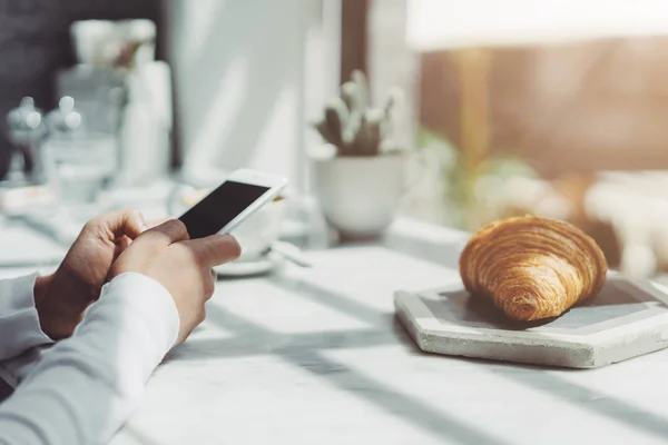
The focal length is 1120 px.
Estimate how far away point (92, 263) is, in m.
0.87
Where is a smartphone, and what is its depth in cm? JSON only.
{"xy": [232, 203], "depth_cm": 89.9}
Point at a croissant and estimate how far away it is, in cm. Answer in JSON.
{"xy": [532, 266], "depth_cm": 82.6}
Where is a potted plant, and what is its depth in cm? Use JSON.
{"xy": [359, 160], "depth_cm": 113.7}
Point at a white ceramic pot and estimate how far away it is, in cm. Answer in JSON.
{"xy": [360, 191], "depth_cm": 115.2}
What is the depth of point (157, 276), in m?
0.78
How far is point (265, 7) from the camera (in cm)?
154.6
